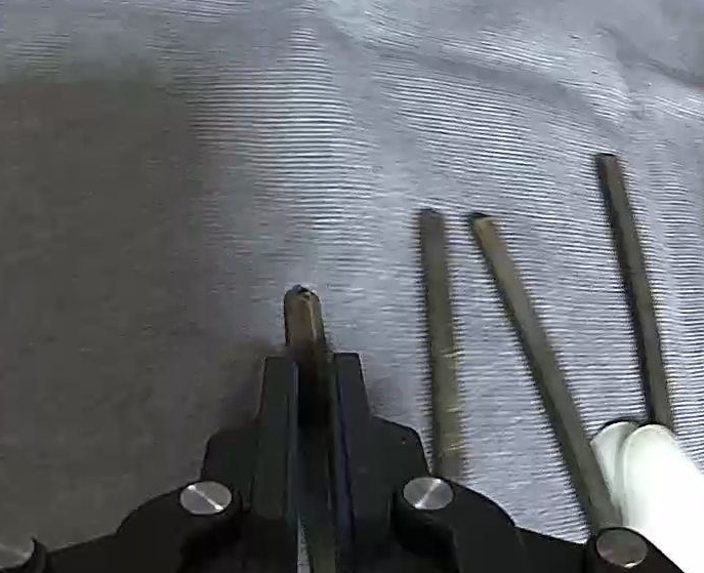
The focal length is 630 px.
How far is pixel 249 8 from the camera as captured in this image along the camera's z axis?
0.161m

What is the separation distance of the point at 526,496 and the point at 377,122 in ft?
0.341

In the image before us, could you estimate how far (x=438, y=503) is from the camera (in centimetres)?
8.3

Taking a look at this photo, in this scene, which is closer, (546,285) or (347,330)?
(347,330)

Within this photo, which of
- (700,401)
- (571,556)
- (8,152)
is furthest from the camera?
(700,401)

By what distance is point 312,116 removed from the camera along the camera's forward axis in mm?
157

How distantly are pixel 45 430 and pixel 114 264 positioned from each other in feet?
0.130

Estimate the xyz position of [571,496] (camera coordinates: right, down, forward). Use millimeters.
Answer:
(57, 56, 151)

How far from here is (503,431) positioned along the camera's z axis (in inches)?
5.92

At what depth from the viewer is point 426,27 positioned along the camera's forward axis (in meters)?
0.178

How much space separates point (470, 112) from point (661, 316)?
0.278 feet

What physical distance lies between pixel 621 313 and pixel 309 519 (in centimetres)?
10.5

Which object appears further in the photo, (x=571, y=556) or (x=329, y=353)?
(x=329, y=353)

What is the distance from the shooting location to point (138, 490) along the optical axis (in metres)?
0.122

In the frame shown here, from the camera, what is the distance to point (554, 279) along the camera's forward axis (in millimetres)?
167

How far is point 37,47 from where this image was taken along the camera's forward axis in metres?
0.139

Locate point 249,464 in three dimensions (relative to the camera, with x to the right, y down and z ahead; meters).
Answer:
(-0.016, 0.028, 0.095)

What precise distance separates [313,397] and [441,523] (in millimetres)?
59

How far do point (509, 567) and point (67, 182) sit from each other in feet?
0.396

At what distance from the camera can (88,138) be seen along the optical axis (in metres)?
0.137

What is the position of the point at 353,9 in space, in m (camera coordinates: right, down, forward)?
(0.001, -0.080, 0.172)

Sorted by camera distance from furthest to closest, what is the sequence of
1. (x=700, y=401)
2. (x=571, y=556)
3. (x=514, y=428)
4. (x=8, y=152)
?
1. (x=700, y=401)
2. (x=514, y=428)
3. (x=8, y=152)
4. (x=571, y=556)

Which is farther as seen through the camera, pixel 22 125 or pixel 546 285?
pixel 546 285
